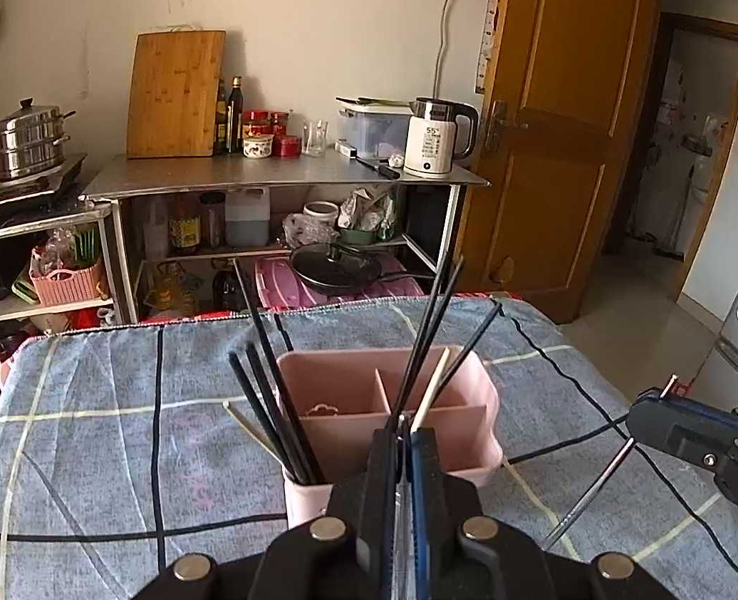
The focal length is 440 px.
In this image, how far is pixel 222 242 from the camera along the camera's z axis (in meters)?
1.489

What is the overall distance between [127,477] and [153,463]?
0.030m

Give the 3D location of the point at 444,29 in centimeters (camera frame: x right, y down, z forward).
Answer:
(27.2, -106.3, 146.4)

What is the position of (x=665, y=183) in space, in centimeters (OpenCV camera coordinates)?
(252.1, -105.5, 305.5)

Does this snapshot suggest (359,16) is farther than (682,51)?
No

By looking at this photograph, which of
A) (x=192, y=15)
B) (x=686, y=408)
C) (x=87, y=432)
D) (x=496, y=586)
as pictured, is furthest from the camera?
(x=192, y=15)

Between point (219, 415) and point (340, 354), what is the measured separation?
18.7 centimetres

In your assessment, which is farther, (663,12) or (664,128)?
(664,128)

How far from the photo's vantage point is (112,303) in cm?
110.0

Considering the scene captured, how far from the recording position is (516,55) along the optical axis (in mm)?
1242

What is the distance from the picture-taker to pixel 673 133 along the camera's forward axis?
2.841m

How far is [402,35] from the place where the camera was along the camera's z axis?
143.2 cm

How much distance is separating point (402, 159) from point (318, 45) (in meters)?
0.544

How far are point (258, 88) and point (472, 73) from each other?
0.851 m

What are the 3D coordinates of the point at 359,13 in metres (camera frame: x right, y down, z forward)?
(-0.053, -1.036, 1.344)

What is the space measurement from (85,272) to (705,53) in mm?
3861

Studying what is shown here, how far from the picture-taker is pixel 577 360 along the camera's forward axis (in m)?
0.562

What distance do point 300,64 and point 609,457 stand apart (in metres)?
1.490

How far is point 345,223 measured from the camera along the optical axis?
157.7 cm

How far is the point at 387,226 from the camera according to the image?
64.72 inches

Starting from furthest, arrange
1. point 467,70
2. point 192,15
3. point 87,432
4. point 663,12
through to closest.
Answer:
point 663,12, point 467,70, point 192,15, point 87,432

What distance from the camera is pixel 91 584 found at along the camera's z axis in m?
0.235

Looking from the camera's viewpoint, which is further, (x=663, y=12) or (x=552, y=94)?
(x=663, y=12)
